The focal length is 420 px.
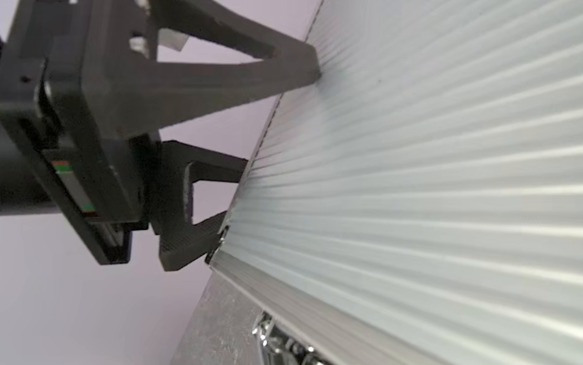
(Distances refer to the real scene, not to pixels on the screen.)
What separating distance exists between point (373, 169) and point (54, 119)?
91 millimetres

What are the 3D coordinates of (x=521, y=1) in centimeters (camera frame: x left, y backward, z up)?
(-4.3, -7.9, 3.1)

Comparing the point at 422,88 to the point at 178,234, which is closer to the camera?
the point at 422,88

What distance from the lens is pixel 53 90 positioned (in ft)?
0.384

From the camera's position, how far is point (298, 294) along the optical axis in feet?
0.347

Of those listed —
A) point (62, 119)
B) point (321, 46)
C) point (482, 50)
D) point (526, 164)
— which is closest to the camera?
point (526, 164)

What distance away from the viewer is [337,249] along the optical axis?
9.9cm

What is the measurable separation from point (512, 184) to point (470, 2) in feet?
0.163

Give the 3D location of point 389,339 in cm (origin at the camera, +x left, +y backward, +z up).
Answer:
(-1.7, -6.9, -2.6)

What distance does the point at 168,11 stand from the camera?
15.3 cm

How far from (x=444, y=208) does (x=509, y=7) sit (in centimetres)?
3.9

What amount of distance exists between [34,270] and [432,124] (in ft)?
1.714

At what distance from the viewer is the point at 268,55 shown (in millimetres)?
159

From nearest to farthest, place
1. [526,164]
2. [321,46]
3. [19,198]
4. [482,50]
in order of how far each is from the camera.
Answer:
[526,164] < [482,50] < [19,198] < [321,46]

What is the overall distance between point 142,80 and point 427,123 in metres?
0.080

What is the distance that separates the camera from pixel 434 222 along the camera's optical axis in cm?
7.2

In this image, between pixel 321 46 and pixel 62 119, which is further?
pixel 321 46

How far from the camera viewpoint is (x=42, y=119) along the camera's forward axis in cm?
12.4

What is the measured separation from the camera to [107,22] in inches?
5.10

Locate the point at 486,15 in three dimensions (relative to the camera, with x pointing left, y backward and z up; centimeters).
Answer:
(-4.0, -8.6, 3.1)

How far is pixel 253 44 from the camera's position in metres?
0.157

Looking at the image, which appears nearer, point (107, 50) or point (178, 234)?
point (107, 50)
